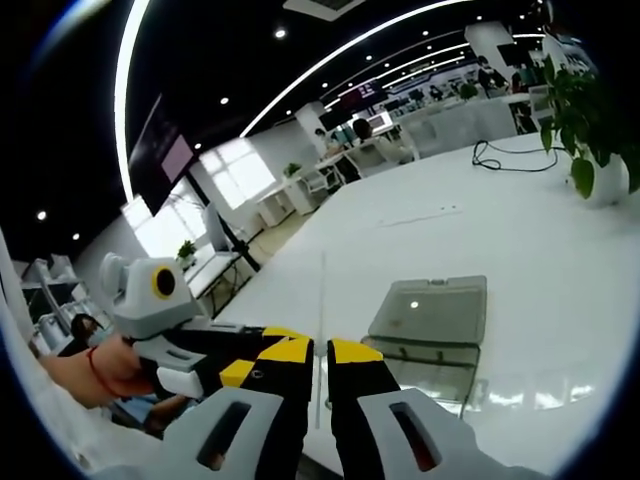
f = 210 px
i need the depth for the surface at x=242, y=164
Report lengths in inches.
Approx. 198.6 in.

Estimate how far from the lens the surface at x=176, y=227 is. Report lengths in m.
Approx. 3.972 m.

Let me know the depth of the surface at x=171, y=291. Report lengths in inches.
Approx. 5.7 in.

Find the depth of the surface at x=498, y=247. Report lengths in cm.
Approx. 28.5 cm.

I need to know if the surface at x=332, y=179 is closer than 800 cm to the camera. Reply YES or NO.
YES.

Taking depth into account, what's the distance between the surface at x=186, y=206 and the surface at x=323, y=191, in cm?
Approx. 317.6 cm.

